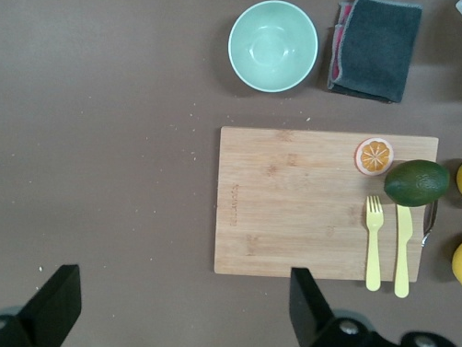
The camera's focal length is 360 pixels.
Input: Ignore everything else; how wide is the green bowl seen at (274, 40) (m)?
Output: Just about 0.118m.
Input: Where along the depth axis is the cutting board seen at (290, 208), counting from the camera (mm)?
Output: About 553mm from the camera.
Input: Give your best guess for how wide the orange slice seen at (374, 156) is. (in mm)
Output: About 56mm, judging by the image.
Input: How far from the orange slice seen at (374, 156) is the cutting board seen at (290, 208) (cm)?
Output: Roughly 14.8cm in a straight line.
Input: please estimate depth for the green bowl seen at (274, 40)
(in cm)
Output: Close to 50.7cm.
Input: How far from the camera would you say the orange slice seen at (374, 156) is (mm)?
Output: It's 531mm away.
